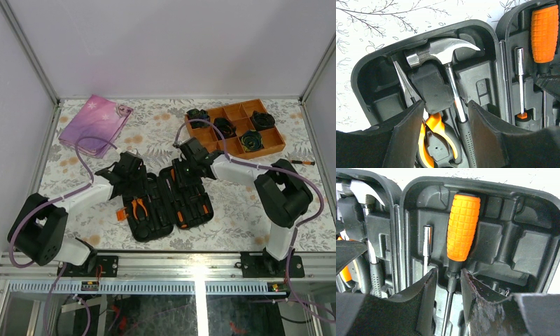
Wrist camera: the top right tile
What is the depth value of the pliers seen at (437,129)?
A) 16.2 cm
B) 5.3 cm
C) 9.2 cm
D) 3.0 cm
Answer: A
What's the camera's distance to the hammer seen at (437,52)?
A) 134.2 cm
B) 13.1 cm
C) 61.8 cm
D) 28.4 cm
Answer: B
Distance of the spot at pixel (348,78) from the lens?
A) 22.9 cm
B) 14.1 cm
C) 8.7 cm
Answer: B
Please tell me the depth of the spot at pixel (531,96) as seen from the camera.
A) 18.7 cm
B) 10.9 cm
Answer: A
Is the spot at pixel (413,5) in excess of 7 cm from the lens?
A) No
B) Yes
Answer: B
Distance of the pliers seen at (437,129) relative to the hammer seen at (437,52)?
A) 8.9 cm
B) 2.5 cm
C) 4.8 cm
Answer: A
